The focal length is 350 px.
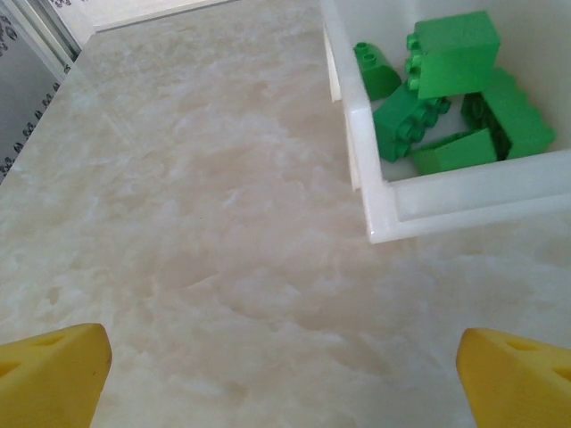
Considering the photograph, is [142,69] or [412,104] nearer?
[412,104]

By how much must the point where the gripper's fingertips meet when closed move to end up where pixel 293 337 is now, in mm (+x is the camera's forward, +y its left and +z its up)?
(90, -6, -29)

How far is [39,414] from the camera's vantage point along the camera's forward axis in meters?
0.069

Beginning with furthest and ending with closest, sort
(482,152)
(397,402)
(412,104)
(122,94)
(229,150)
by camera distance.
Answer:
(122,94) > (229,150) > (412,104) > (482,152) > (397,402)

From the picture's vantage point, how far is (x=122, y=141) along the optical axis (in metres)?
0.314

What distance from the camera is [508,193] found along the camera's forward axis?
16.2 cm

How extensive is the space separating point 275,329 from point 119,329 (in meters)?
0.095

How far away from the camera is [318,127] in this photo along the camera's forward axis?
26.9 centimetres

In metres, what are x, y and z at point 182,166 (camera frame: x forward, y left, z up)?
(0.278, 0.077, 0.040)

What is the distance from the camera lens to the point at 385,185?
0.548 feet

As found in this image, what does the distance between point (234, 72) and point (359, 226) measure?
0.695ft

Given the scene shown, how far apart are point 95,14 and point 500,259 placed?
534mm

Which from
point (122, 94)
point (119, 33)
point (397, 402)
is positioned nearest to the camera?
point (397, 402)

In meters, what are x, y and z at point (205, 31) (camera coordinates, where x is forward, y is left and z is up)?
(0.398, 0.084, 0.212)

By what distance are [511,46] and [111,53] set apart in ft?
1.356

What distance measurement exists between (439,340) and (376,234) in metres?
0.058

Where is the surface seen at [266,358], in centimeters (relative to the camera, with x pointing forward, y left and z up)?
(18.1, 0.7, -7.3)

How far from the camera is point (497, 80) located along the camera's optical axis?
20.7cm

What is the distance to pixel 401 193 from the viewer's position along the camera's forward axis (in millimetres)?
169

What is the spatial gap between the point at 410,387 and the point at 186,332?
0.395 feet

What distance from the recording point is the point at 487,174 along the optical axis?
162mm

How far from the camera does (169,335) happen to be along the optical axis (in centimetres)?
19.9

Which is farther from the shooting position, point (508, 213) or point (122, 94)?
point (122, 94)

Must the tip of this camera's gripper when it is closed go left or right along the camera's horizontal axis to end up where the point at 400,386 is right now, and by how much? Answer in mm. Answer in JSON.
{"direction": "right", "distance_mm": 55}

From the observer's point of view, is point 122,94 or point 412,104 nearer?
point 412,104

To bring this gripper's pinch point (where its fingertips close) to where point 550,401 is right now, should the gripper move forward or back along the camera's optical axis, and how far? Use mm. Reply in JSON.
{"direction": "back", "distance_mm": 30}

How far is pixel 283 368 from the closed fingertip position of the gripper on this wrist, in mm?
93
